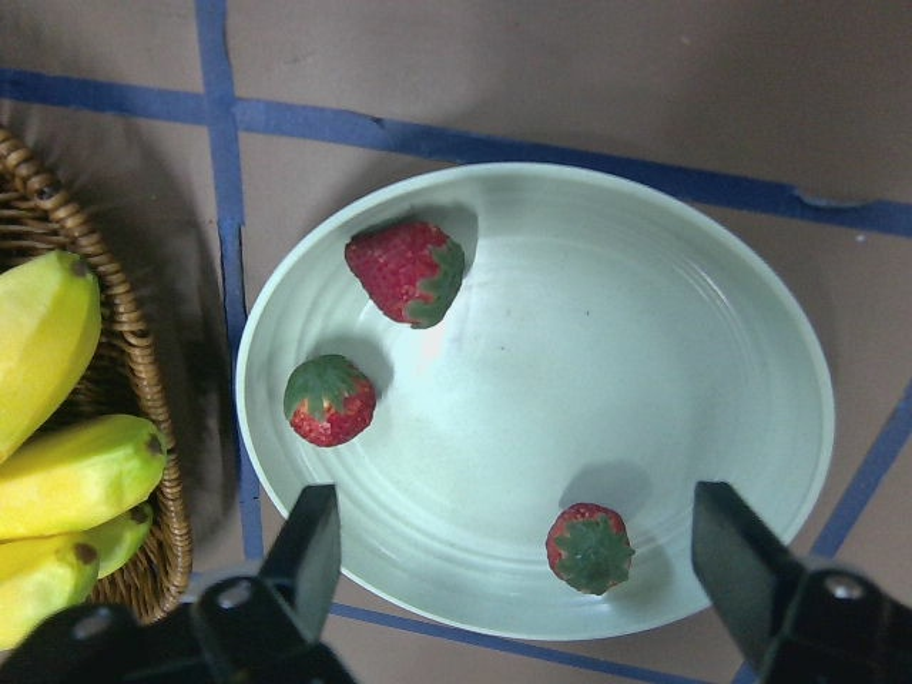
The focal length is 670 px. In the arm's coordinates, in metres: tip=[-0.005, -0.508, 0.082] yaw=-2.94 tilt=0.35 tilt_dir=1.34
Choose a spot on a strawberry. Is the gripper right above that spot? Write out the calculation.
Strawberry: pixel (409, 264)
Where the gripper would land: (538, 344)
Offset right in the image ≈ -0.036 m
Offset up in the image ≈ 0.037 m
Image right, in the arm's axes = (cos(yaw), sin(yaw)) = (cos(-2.94), sin(-2.94)) = (-0.980, -0.200)
Image up, in the arm's axes = (-sin(yaw), cos(yaw)) = (0.200, -0.980)
Move = offset right * image right + offset up * image up = -0.036 * (-0.980, -0.200) + 0.037 * (0.200, -0.980) = (0.043, -0.029) m
Goal = tip + move = (-0.005, -0.508) + (0.043, -0.029) = (0.038, -0.537) m
Length of the move = sqrt(0.043^2 + (-0.029)^2) = 0.052 m
Lined up (within 0.02 m)? 0.052 >= 0.02, so no
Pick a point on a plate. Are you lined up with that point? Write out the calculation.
Plate: pixel (619, 356)
Where the gripper would land: (538, 344)
Offset right in the image ≈ 0.027 m
Offset up in the image ≈ -0.003 m
Image right, in the arm's axes = (cos(yaw), sin(yaw)) = (cos(-2.94), sin(-2.94)) = (-0.980, -0.200)
Image up, in the arm's axes = (-sin(yaw), cos(yaw)) = (0.200, -0.980)
Move = offset right * image right + offset up * image up = 0.027 * (-0.980, -0.200) + (-0.003) * (0.200, -0.980) = (-0.027, -0.002) m
Goal = tip + move = (-0.005, -0.508) + (-0.027, -0.002) = (-0.032, -0.510) m
Length of the move = sqrt((-0.027)^2 + (-0.002)^2) = 0.027 m
Lined up (within 0.02 m)? 0.027 >= 0.02, so no
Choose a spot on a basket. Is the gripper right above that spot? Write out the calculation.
Basket: pixel (163, 573)
Where the gripper would land: (538, 344)
Offset right in the image ≈ -0.151 m
Offset up in the image ≈ -0.105 m
Image right, in the arm's axes = (cos(yaw), sin(yaw)) = (cos(-2.94), sin(-2.94)) = (-0.980, -0.200)
Image up, in the arm's axes = (-sin(yaw), cos(yaw)) = (0.200, -0.980)
Move = offset right * image right + offset up * image up = -0.151 * (-0.980, -0.200) + (-0.105) * (0.200, -0.980) = (0.127, 0.133) m
Goal = tip + move = (-0.005, -0.508) + (0.127, 0.133) = (0.122, -0.375) m
Length of the move = sqrt(0.127^2 + 0.133^2) = 0.184 m
Lined up (within 0.02 m)? 0.184 >= 0.02, so no
